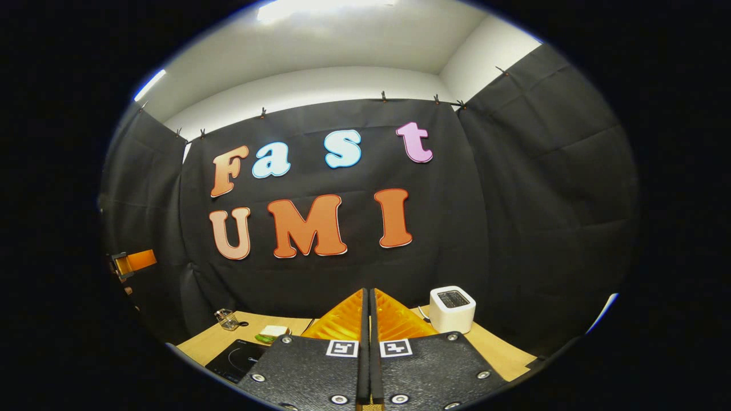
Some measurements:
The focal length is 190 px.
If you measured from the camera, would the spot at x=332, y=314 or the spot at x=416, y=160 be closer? the spot at x=332, y=314
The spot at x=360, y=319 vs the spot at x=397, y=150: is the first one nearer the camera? yep
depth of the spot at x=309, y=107 around 0.939 m
